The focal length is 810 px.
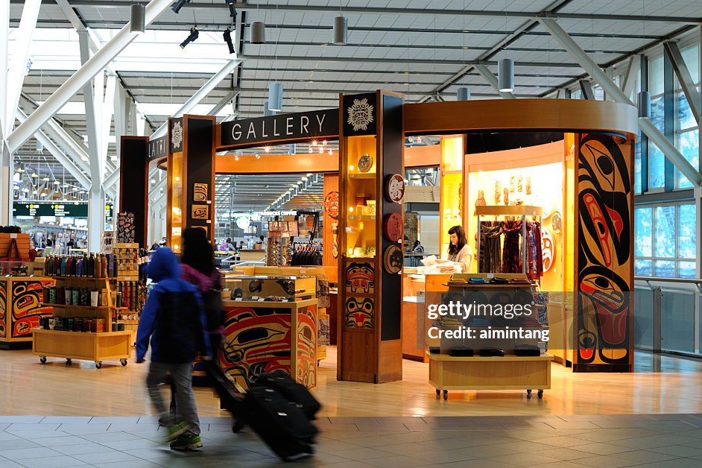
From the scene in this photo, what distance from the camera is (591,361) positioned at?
9153 millimetres

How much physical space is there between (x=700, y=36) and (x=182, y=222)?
11.0 metres

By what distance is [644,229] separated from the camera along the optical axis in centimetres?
1961

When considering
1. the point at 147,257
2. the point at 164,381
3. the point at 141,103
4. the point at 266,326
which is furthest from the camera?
the point at 141,103

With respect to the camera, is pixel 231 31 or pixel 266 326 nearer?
pixel 266 326

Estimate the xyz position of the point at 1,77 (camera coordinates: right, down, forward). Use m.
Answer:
(-5.04, -2.27, 11.59)

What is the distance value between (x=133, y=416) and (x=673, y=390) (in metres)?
5.09

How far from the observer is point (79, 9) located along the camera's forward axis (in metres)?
14.4

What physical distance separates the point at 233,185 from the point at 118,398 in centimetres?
3493

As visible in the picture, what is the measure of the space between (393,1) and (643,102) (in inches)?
190

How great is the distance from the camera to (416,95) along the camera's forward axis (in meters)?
22.7

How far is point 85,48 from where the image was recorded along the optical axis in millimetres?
15108

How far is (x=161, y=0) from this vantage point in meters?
11.6

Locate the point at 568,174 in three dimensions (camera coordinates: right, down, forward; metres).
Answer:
(2.53, -0.69, 9.44)

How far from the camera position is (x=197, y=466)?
4788 millimetres

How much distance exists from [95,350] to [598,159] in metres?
6.01

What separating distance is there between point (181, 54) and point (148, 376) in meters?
13.4

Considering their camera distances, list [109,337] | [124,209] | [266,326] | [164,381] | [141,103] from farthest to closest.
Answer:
1. [141,103]
2. [124,209]
3. [109,337]
4. [266,326]
5. [164,381]

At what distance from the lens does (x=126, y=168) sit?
45.7 feet

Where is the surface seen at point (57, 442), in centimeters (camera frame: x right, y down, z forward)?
(-194, 138, 530)

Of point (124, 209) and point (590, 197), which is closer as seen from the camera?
point (590, 197)

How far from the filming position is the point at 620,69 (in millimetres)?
19283
